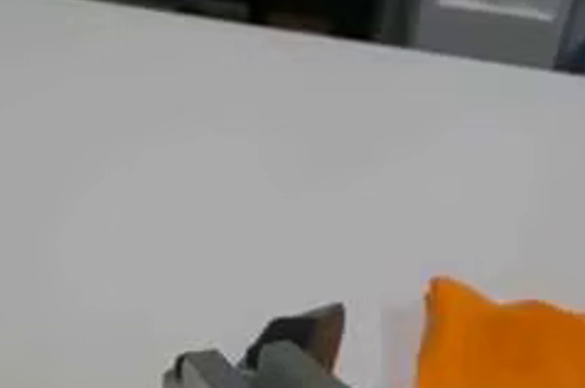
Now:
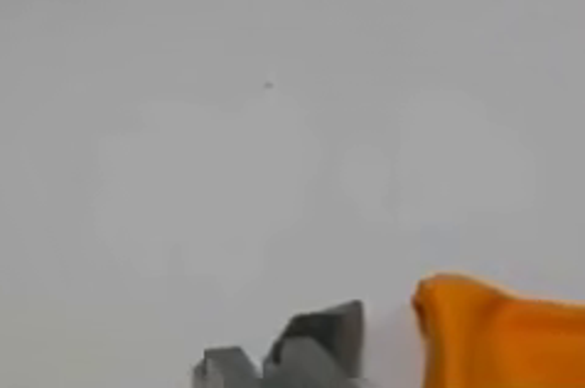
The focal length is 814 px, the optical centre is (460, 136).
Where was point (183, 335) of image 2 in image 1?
[257, 303]
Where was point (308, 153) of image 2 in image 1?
[343, 189]
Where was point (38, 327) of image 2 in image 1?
[153, 286]
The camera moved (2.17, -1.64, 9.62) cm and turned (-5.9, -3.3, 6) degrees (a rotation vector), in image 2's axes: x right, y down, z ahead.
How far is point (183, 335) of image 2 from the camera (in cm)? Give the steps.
In image 1: (257, 303)
Lens distortion: small
With the camera's turn undone = (257, 303) rotated by (5.9, 3.3, -6) degrees = (323, 233)
Disparity in x = 323 − 183 = 140 px
Pixels from centre = 323 − 460 = -137 px
Depth = (focal length × move right − pixels from centre × move ahead) ÷ disparity = (814 × 2.17 − (-137) × 9.62) ÷ 140 = (1766.38 − (-1317.94)) ÷ 140 = 3084.32 ÷ 140 = 22.0 cm
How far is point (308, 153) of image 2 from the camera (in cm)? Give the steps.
In image 1: (343, 189)
Lens distortion: small
With the camera's turn undone = (343, 189) rotated by (5.9, 3.3, -6) degrees = (392, 115)
Disparity in x = 392 − 308 = 84 px
Pixels from centre = 392 − 460 = -68 px
Depth = (focal length × move right − pixels from centre × move ahead) ÷ disparity = (814 × 2.17 − (-68) × 9.62) ÷ 84 = (1766.38 − (-654.16)) ÷ 84 = 2420.54 ÷ 84 = 28.8 cm
